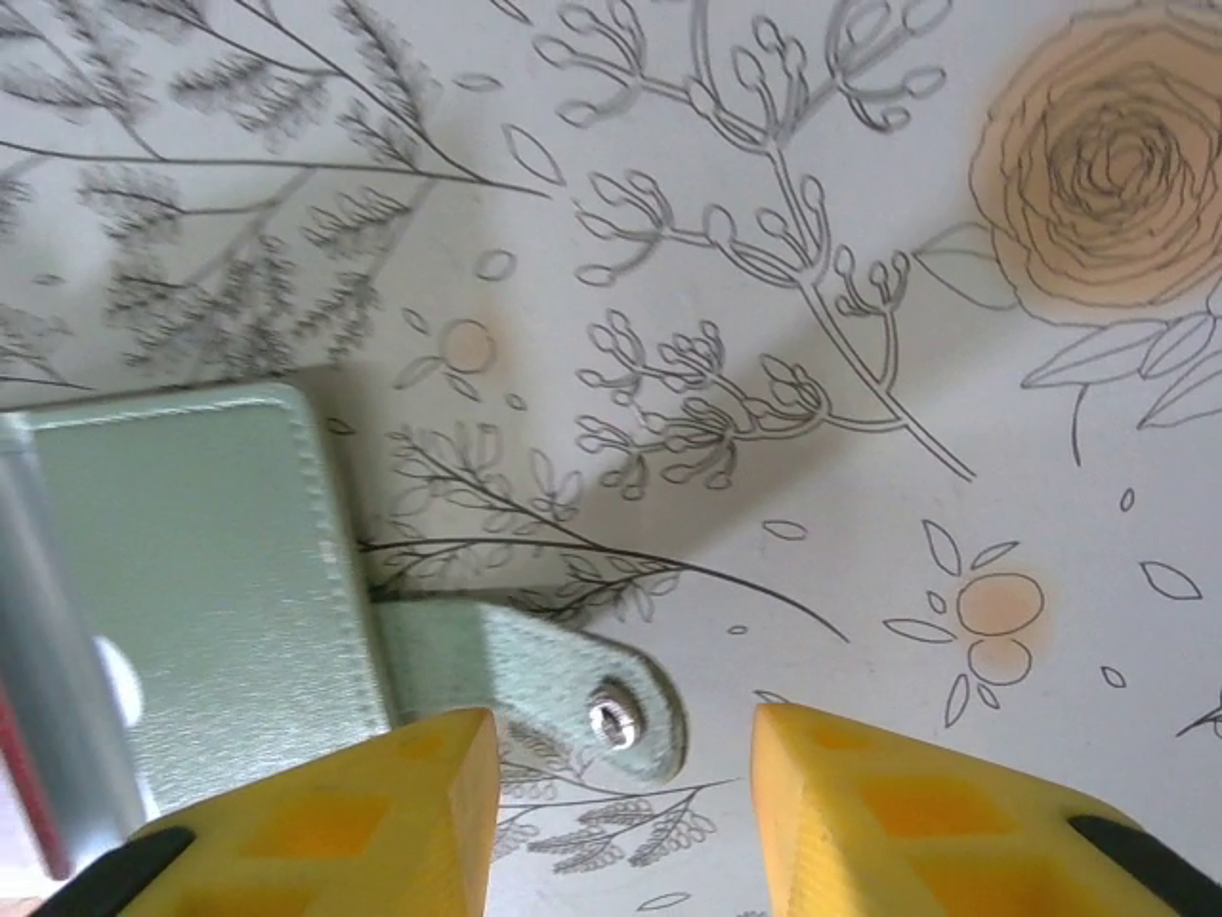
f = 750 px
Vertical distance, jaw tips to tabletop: 3.6cm.
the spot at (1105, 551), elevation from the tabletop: 0.0cm.
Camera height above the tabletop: 11.5cm.
